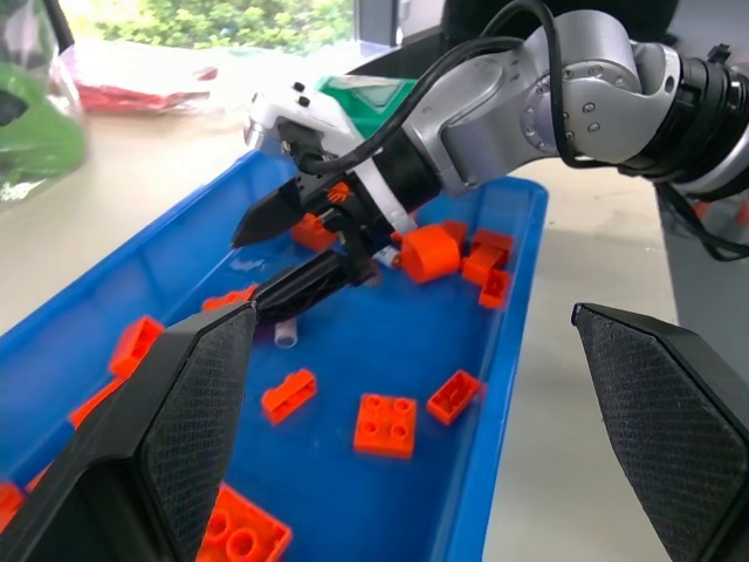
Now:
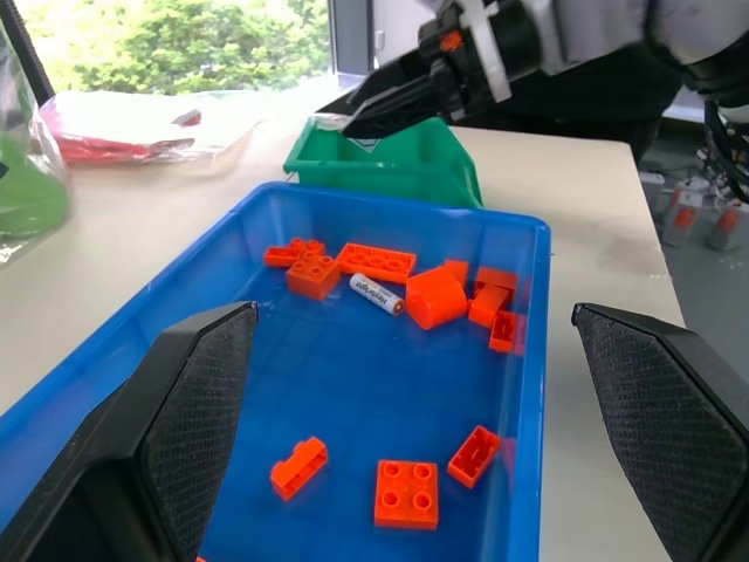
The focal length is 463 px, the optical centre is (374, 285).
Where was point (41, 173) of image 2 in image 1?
[60, 114]
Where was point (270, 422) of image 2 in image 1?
[264, 354]
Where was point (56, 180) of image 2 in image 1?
[74, 123]
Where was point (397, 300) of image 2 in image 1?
[395, 253]
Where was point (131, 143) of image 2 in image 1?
[148, 93]
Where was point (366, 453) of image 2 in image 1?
[353, 386]
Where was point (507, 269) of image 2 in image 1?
[504, 231]
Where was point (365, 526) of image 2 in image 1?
[345, 449]
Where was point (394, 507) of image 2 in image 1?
[373, 435]
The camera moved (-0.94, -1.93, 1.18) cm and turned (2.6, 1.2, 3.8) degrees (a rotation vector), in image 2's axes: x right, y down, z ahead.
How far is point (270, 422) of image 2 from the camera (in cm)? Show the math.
In image 1: (264, 354)
Lens distortion: small
With the camera's turn undone = (264, 354) rotated by (-2.6, -1.2, -3.8) degrees = (258, 384)
Shift in y = 384 - 422 = -38 px
Pixels from centre = 384 - 285 = 99 px
Depth = (focal length × move down - pixels from centre × move ahead) / shift = (463 × (-1.93) - 99 × 1.18) / (-38) = (-893.59 - 116.82) / (-38) = -1010.41 / (-38) = 26.6 cm
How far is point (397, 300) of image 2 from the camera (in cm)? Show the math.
In image 1: (395, 253)
Lens distortion: small
With the camera's turn undone = (395, 253) rotated by (-2.6, -1.2, -3.8) degrees = (384, 273)
Shift in y = 273 - 300 = -27 px
Pixels from centre = 273 - 285 = -12 px
Depth = (focal length × move down - pixels from centre × move ahead) / shift = (463 × (-1.93) - (-12) × 1.18) / (-27) = (-893.59 - (-14.16)) / (-27) = -879.43 / (-27) = 32.6 cm
